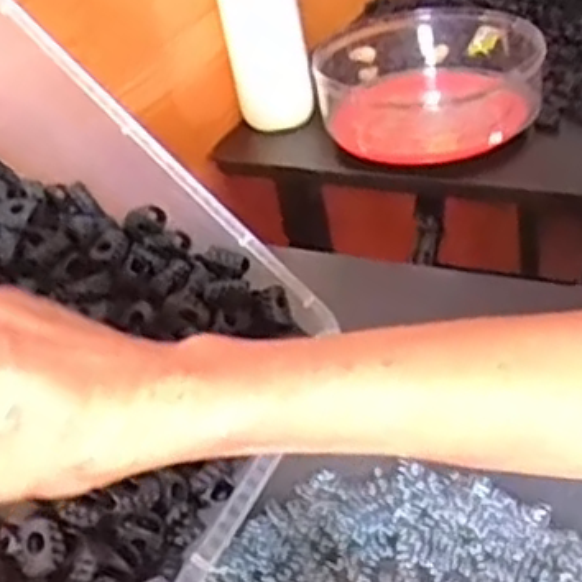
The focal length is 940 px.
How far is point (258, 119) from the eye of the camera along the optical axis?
35.11 inches

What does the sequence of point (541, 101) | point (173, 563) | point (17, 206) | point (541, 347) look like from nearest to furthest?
point (541, 347) < point (173, 563) < point (17, 206) < point (541, 101)

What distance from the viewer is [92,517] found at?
0.37 metres

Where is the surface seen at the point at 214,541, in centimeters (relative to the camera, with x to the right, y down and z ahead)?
(-3.0, 10.1, 38.6)

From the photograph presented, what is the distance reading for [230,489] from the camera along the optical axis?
15.94 inches

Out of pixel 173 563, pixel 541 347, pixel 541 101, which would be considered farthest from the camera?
pixel 541 101

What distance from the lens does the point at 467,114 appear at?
0.80m

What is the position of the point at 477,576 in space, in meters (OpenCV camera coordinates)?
(0.087, 0.132, 0.429)

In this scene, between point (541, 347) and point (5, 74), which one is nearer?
point (541, 347)

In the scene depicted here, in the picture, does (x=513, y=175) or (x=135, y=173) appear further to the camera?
(x=513, y=175)

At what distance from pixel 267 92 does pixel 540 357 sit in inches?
23.66

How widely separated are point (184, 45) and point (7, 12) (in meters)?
0.41

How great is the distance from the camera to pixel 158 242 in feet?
1.57

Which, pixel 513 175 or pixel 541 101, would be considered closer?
pixel 513 175

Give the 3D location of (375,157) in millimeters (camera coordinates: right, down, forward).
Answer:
(72, -114, 787)

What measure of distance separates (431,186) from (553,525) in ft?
1.25

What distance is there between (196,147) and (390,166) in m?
0.20

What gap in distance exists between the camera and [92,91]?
459 mm

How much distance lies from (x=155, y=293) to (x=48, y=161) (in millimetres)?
97

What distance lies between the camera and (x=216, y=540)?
1.269 ft

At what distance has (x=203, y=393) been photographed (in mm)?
326

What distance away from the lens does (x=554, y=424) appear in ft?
1.05

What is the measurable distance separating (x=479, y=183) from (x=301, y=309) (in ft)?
1.06
